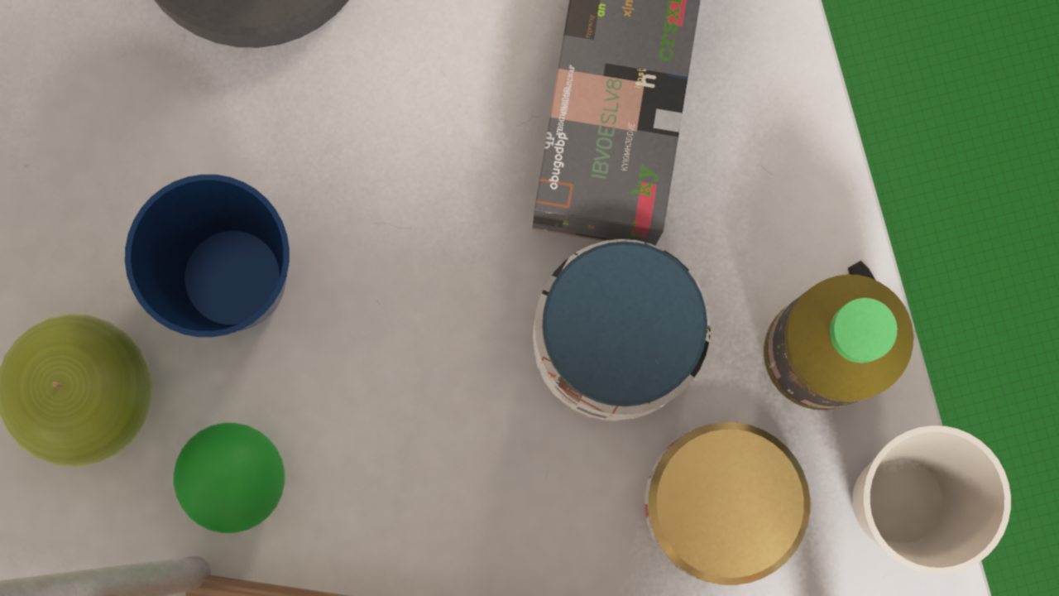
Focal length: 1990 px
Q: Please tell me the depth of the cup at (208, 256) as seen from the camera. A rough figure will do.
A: 108cm
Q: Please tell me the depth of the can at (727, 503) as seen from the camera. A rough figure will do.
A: 103cm
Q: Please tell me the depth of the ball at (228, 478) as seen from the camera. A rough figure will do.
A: 101cm
